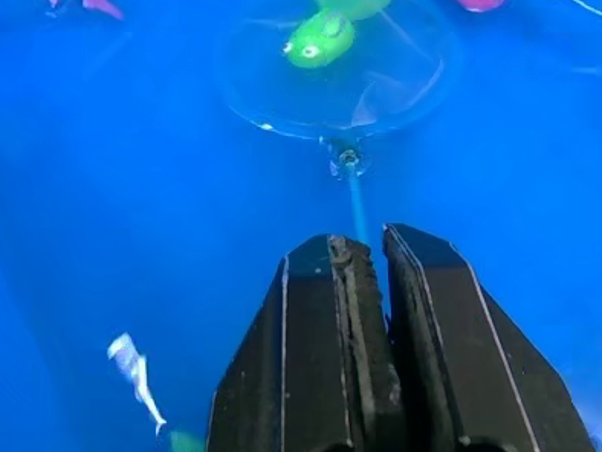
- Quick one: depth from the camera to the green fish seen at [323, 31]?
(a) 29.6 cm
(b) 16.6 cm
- b
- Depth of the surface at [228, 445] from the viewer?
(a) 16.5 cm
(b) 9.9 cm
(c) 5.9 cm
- c
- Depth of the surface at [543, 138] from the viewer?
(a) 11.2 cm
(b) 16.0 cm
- b
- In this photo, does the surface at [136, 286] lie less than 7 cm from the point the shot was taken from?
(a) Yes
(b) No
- b
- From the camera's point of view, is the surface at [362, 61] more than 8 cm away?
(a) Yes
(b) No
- a
